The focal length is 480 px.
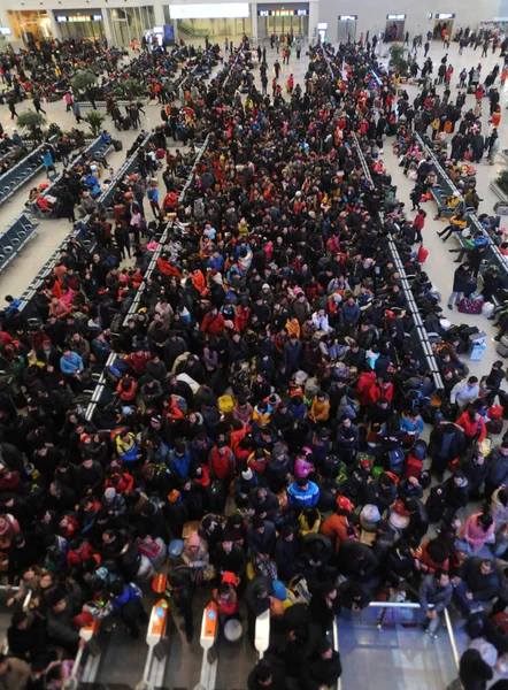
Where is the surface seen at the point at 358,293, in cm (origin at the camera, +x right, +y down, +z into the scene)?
(241, -119, 1105)

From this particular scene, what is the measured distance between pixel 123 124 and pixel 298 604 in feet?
79.5

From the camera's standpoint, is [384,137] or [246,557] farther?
[384,137]

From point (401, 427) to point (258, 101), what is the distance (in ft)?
65.8

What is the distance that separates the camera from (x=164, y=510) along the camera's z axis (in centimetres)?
610

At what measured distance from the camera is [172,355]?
8.36 meters

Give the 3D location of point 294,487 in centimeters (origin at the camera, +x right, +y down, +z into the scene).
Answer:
(50, 174, 583)

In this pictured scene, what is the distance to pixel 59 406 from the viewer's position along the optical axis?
24.3 ft

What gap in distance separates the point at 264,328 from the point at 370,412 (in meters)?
2.56

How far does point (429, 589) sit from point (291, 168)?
13425 millimetres

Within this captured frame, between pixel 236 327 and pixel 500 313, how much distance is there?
6.00 metres

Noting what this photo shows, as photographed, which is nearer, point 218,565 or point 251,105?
point 218,565

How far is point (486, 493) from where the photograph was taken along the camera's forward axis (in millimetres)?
6617

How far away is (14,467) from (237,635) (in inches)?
146

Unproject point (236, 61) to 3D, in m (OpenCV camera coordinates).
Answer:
(-1.28, -20.28, 34.09)

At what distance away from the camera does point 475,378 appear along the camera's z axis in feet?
23.8

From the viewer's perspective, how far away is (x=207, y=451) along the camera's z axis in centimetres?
651

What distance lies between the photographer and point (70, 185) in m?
15.6

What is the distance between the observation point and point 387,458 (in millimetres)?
6602

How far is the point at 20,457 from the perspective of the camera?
21.3ft

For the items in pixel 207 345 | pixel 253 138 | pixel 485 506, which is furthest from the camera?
pixel 253 138

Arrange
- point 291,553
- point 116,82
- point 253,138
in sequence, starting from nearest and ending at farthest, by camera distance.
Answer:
point 291,553, point 253,138, point 116,82

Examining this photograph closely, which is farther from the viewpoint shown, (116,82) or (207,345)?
(116,82)
